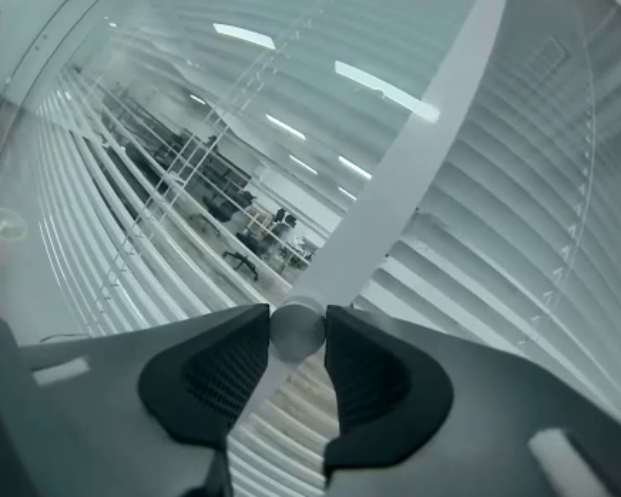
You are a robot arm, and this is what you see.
(1) Estimate depth: the surface at (220, 212).
Solution: 16.4 cm.
(2) Estimate the camera's range to the surface at (410, 346).
Solution: 6.7 cm.
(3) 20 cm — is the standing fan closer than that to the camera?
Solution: Standing fan not visible.
(4) What's the camera's distance to the small round silver knob?
Solution: 11.3 cm.
